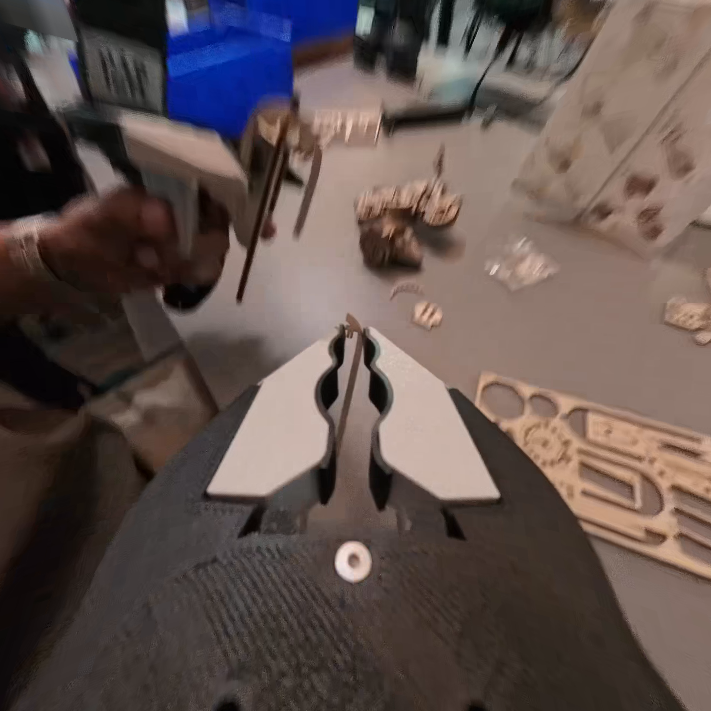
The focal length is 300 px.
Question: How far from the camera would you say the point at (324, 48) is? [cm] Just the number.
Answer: 67.3

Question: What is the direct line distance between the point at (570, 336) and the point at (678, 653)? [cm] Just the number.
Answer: 20.3

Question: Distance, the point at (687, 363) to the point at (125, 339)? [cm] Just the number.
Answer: 146.9

